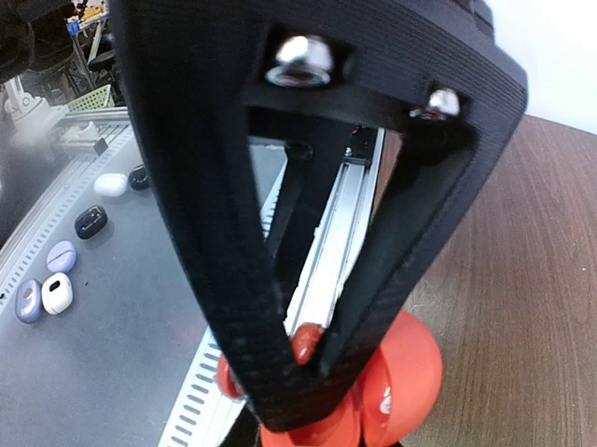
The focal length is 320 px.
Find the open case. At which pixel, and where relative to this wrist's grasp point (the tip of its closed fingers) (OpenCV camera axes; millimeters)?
[409, 368], offset (20, -25, -35)

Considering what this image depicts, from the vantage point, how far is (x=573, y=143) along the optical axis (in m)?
0.437

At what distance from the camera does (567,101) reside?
47.2cm

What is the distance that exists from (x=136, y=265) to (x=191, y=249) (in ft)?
1.188

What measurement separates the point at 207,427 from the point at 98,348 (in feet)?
0.501

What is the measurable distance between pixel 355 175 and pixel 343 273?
149 millimetres

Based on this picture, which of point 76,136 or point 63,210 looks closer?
point 63,210

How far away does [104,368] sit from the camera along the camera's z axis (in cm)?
26.1

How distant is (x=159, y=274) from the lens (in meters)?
0.334

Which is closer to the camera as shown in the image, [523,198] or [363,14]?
[363,14]

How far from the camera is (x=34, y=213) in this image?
432 millimetres

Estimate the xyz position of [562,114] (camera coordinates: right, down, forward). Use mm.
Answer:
(553, -230, 491)

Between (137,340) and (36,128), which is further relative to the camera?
(36,128)

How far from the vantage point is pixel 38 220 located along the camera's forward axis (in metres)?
0.420

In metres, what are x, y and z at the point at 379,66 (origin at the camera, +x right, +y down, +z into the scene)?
(0.009, -0.018, 0.034)

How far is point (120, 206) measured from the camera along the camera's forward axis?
41.3 centimetres

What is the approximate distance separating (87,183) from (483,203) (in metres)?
0.621

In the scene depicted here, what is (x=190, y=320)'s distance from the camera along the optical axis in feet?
0.970
